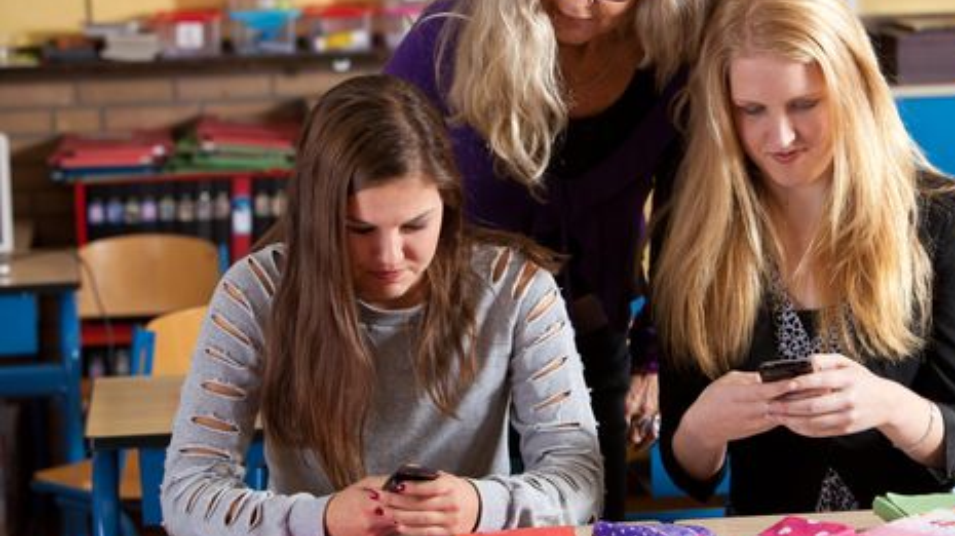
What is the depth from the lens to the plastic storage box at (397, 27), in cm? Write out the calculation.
Opposite edges: (418, 3), (385, 48)
Actual size across the view ≈ 14.5 cm
Apparent size = sqrt((418 - 385)^2 + (48 - 3)^2) = 56 px
Focal length ≈ 1910 px
Distance from the camera = focal length * actual size / apparent size = 1910 * 14.5 / 56 = 494.6 cm
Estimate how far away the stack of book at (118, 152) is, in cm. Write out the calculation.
Opposite edges: (49, 158), (170, 148)
Actual size across the view ≈ 30.6 cm
Apparent size = sqrt((170 - 49)^2 + (158 - 148)^2) = 121 px
Distance from the camera = focal length * actual size / apparent size = 1910 * 30.6 / 121 = 483.0 cm
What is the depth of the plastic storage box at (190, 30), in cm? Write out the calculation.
Opposite edges: (148, 25), (221, 21)
Actual size across the view ≈ 18.9 cm
Apparent size = sqrt((221 - 148)^2 + (25 - 21)^2) = 73 px
Distance from the camera = focal length * actual size / apparent size = 1910 * 18.9 / 73 = 494.5 cm
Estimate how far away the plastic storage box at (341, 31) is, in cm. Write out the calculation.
Opposite edges: (299, 28), (373, 28)
Actual size across the view ≈ 19.5 cm
Apparent size = 373 - 299 = 74 px
Distance from the camera = focal length * actual size / apparent size = 1910 * 19.5 / 74 = 503.3 cm
